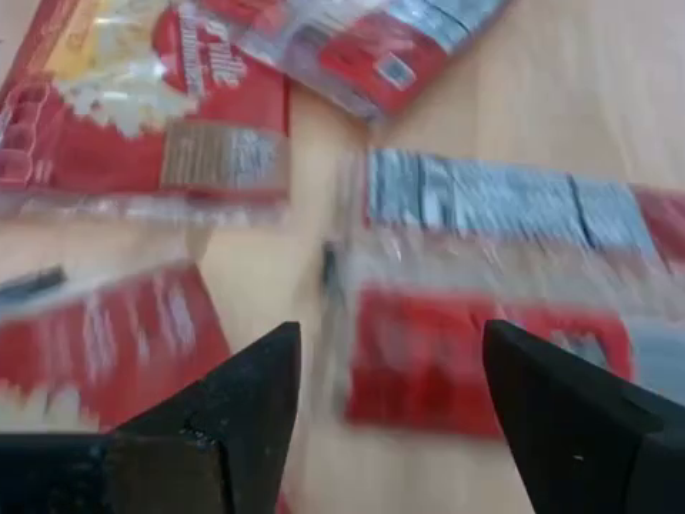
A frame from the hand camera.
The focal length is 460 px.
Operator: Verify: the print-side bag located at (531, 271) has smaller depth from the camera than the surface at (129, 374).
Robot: No
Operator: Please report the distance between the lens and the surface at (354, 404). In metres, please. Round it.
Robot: About 0.13 m from the camera.
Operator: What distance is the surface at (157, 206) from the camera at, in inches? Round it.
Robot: Depth: 6 in.
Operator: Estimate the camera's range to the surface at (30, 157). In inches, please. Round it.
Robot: Roughly 6 in from the viewpoint.
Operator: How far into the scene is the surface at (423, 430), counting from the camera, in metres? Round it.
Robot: Maybe 0.13 m.
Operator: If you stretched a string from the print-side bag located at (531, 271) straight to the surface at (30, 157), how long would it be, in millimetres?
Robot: About 168 mm, straight-line.
